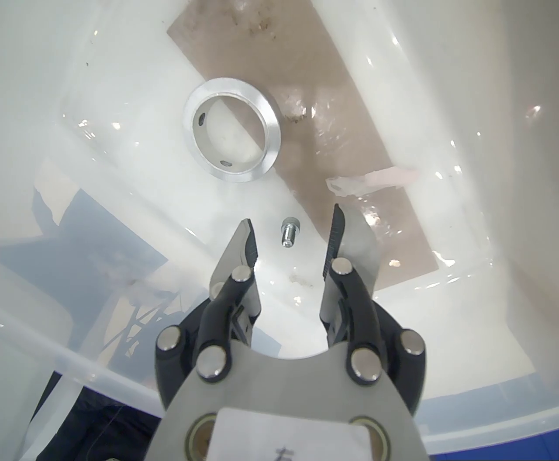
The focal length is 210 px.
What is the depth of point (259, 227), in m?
0.152
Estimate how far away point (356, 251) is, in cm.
9.7
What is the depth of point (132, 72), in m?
0.101
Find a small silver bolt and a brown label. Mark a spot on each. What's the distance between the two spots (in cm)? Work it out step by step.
Small silver bolt: pixel (287, 233), depth ≈ 14.0 cm
Brown label: pixel (305, 56), depth ≈ 9.5 cm
Difference across the image ≈ 8.5 cm
Depth difference = 14.0 − 9.5 = 4.5 cm
Straight-line distance = √(difference across the image² + depth difference²) = √(8.5² + 4.5²) = 9.6 cm
